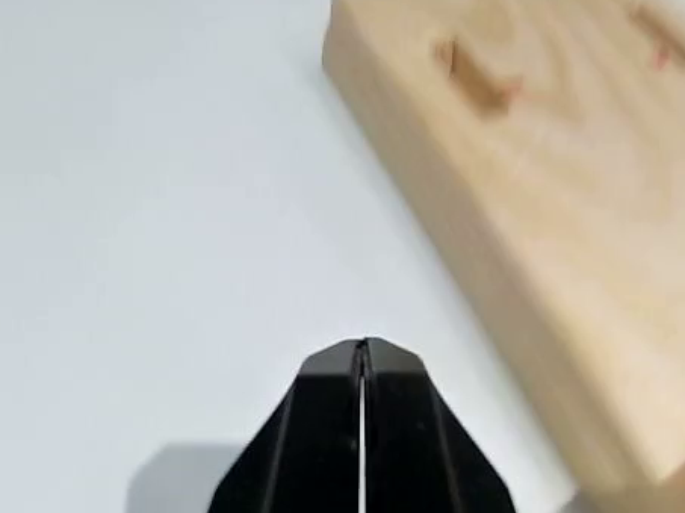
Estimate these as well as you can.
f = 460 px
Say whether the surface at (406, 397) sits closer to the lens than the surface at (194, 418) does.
yep
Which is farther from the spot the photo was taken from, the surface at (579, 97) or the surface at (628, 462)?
the surface at (579, 97)
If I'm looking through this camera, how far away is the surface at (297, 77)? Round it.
approximately 18 cm
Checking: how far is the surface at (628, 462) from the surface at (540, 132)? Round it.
approximately 10 cm
